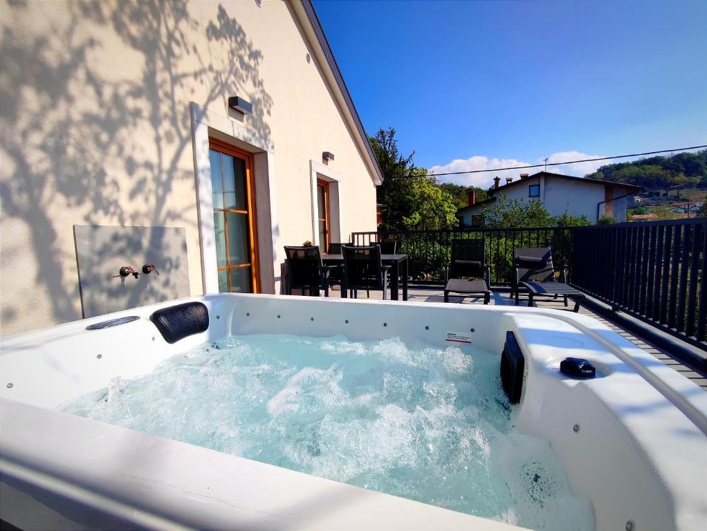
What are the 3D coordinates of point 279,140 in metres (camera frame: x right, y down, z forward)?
(-0.97, -1.64, 4.27)

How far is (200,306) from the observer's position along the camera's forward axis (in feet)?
7.73

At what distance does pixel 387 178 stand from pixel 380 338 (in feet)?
46.8

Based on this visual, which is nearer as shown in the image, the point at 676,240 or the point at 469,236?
the point at 676,240

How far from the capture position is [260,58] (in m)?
3.93

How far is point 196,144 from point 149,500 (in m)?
2.90

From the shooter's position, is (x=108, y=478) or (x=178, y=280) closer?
(x=108, y=478)

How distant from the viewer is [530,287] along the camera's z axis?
145 inches

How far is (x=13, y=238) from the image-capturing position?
1694mm

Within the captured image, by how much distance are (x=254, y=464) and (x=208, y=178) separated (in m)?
2.85

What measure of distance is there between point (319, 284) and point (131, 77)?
2.46 metres

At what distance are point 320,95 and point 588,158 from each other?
1382 centimetres

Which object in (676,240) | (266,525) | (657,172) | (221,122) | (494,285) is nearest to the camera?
(266,525)

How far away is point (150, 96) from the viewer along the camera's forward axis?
2.47 metres

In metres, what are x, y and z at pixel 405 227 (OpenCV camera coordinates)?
(2.25, -1.64, 14.21)

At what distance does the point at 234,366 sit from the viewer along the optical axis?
2.05m

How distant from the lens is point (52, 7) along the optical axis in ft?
6.08

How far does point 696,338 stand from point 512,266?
2174 millimetres

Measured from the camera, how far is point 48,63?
184 centimetres

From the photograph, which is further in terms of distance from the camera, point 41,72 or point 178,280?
point 178,280

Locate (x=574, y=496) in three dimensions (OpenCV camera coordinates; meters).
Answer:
(0.64, 0.68, 0.95)

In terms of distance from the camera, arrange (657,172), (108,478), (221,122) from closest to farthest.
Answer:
(108,478), (221,122), (657,172)

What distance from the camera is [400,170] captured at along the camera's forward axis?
606 inches
